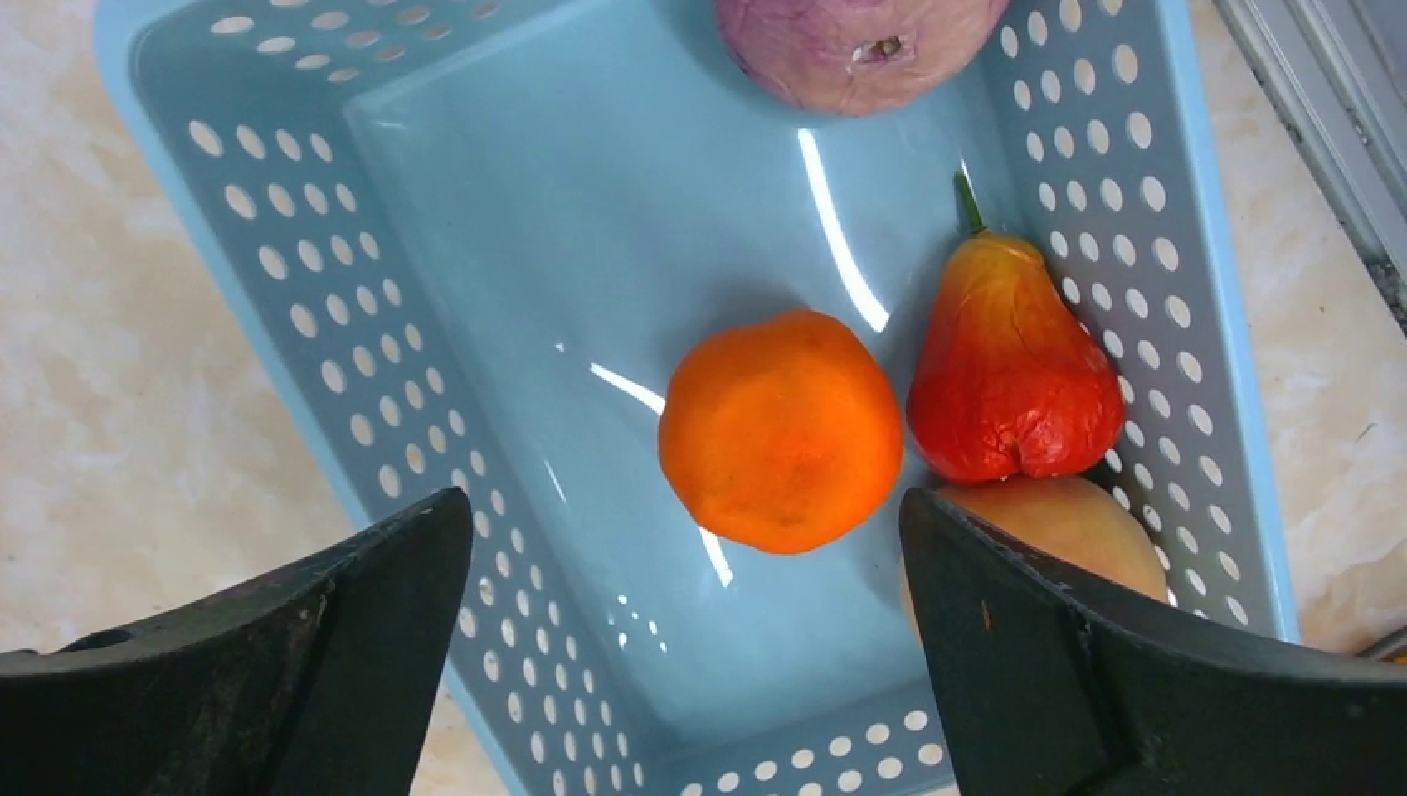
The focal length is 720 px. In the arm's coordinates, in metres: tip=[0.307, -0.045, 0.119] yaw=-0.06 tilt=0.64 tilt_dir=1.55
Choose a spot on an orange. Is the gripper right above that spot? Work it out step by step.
Orange: pixel (783, 418)
Where the gripper would land: (692, 435)
Offset right in the picture: about 0.025 m
Offset up in the picture: about 0.006 m
Picture right, in the arm's axes = (cos(yaw), sin(yaw)) = (cos(-0.06), sin(-0.06)) = (0.998, -0.060)
Picture up, in the arm's axes = (-sin(yaw), cos(yaw)) = (0.060, 0.998)
Move = offset right * picture right + offset up * picture up = 0.025 * (0.998, -0.060) + 0.006 * (0.060, 0.998) = (0.025, 0.004) m
Target = tip + move = (0.307, -0.045) + (0.025, 0.004) = (0.332, -0.041) m
Length of the move = sqrt(0.025^2 + 0.004^2) = 0.025 m
Lined up (within 0.02 m)? 0.025 >= 0.02, so no
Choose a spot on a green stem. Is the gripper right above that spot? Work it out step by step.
Green stem: pixel (964, 183)
Where the gripper would land: (692, 435)
Offset right in the picture: about 0.086 m
Offset up in the picture: about 0.071 m
Picture right, in the arm's axes = (cos(yaw), sin(yaw)) = (cos(-0.06), sin(-0.06)) = (0.998, -0.060)
Picture up, in the arm's axes = (-sin(yaw), cos(yaw)) = (0.060, 0.998)
Move = offset right * picture right + offset up * picture up = 0.086 * (0.998, -0.060) + 0.071 * (0.060, 0.998) = (0.090, 0.066) m
Target = tip + move = (0.307, -0.045) + (0.090, 0.066) = (0.397, 0.021) m
Length of the move = sqrt(0.090^2 + 0.066^2) = 0.112 m
Lined up (within 0.02 m)? 0.112 >= 0.02, so no
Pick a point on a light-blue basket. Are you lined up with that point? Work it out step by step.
Light-blue basket: pixel (495, 189)
Where the gripper would land: (692, 435)
Offset right in the picture: about -0.065 m
Offset up in the picture: about 0.068 m
Picture right, in the arm's axes = (cos(yaw), sin(yaw)) = (cos(-0.06), sin(-0.06)) = (0.998, -0.060)
Picture up, in the arm's axes = (-sin(yaw), cos(yaw)) = (0.060, 0.998)
Move = offset right * picture right + offset up * picture up = -0.065 * (0.998, -0.060) + 0.068 * (0.060, 0.998) = (-0.061, 0.072) m
Target = tip + move = (0.307, -0.045) + (-0.061, 0.072) = (0.246, 0.027) m
Length of the move = sqrt((-0.061)^2 + 0.072^2) = 0.094 m
Lined up (within 0.02 m)? 0.094 >= 0.02, so no
